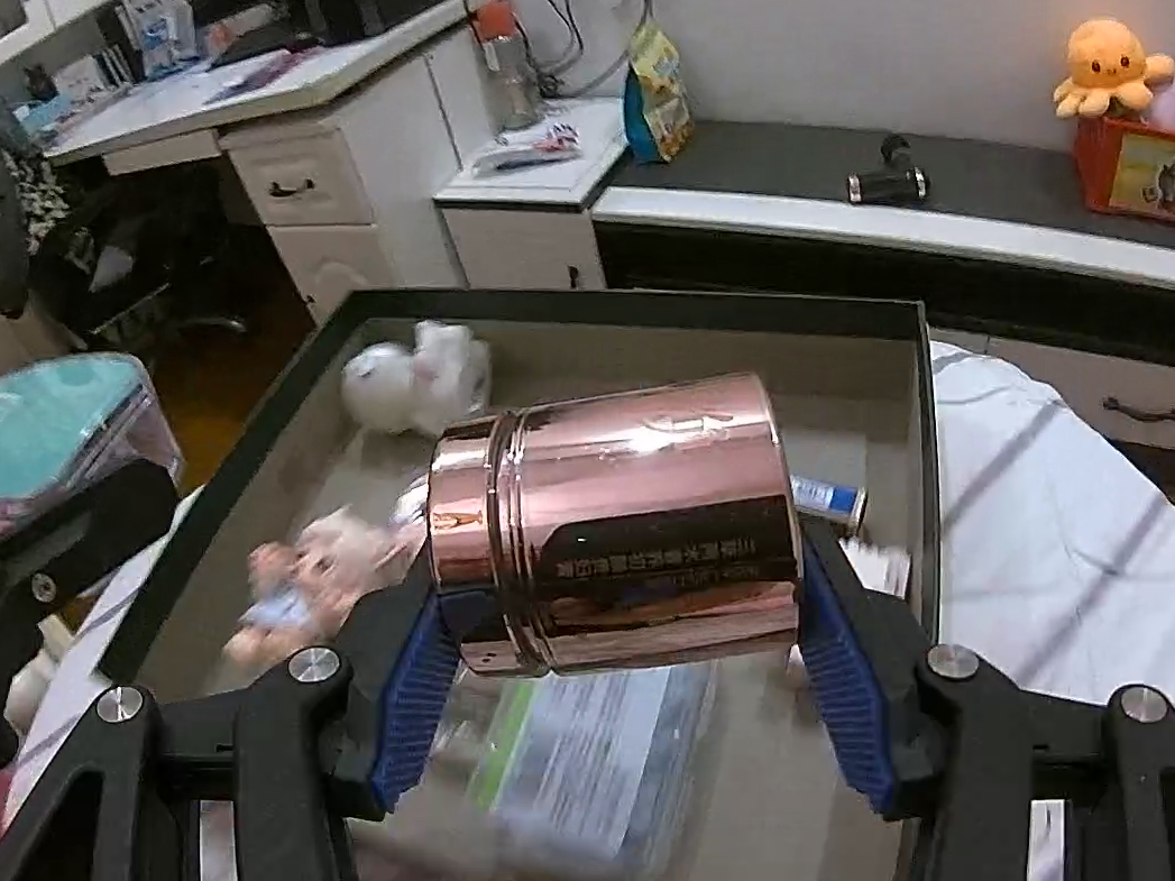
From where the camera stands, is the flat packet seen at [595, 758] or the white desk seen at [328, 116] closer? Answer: the flat packet
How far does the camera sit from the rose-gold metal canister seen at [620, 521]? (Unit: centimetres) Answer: ~8.8 cm
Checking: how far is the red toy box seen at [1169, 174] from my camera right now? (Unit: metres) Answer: ~0.783 m
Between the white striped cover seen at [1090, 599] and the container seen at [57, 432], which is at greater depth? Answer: the white striped cover
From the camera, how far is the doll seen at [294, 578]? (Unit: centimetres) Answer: ~22.7 cm
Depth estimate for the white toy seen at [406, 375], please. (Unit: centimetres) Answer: ~30.1 cm
